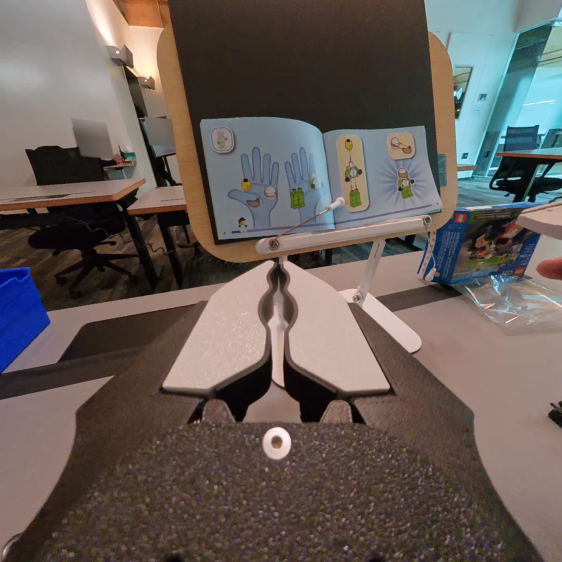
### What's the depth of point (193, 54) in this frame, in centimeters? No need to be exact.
That's 22 cm.

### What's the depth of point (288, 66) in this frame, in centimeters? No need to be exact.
That's 24 cm.

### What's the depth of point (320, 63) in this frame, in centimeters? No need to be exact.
That's 25 cm.

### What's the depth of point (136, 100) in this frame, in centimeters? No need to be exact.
That's 465 cm.

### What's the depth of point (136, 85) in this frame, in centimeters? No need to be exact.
That's 462 cm.

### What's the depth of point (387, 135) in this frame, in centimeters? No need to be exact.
That's 27 cm.

